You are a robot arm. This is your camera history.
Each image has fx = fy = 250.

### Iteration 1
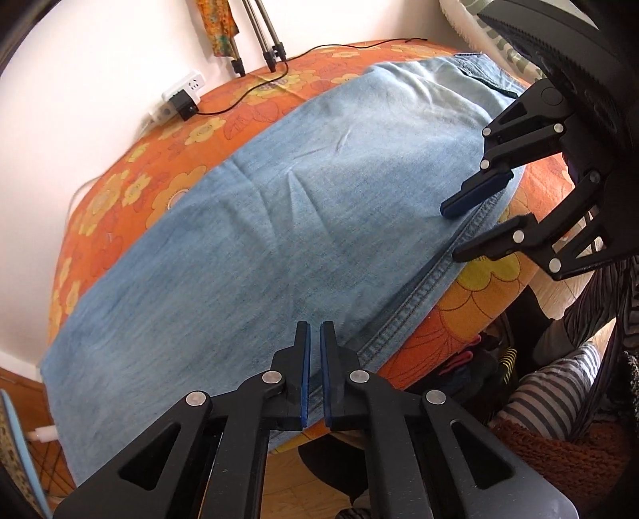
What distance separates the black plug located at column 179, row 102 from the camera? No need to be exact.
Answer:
321 mm.

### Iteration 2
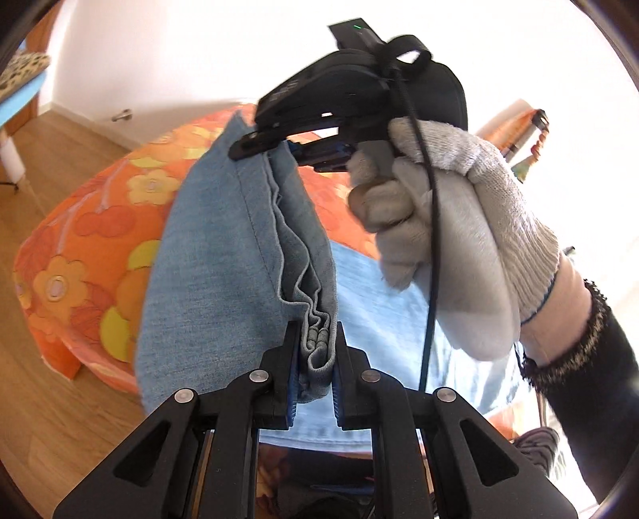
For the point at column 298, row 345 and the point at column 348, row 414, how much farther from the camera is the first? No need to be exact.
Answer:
It's 37 mm deeper.

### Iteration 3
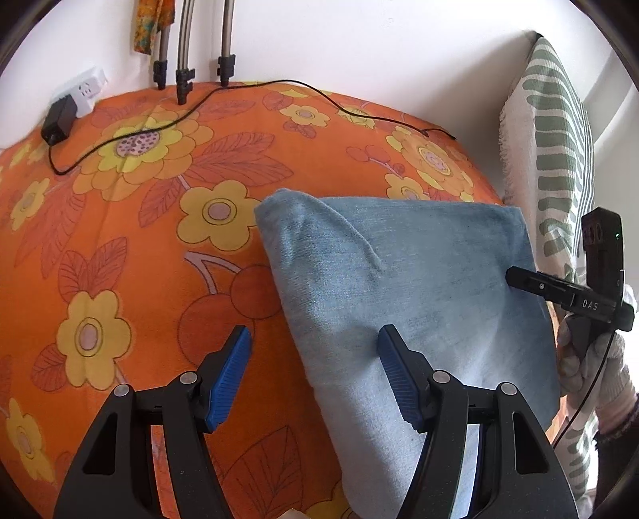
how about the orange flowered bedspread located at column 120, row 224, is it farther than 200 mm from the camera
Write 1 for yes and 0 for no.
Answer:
0
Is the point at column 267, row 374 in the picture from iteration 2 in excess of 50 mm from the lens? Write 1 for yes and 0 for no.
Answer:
1
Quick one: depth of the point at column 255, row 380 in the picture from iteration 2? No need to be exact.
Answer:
About 73 mm from the camera.
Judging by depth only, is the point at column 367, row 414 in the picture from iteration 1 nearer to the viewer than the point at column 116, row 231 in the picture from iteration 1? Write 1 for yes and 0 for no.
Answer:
1
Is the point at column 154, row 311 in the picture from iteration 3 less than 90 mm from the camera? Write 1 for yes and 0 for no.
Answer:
0
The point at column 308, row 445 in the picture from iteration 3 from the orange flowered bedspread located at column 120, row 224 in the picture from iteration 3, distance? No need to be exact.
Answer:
Close to 190 mm.
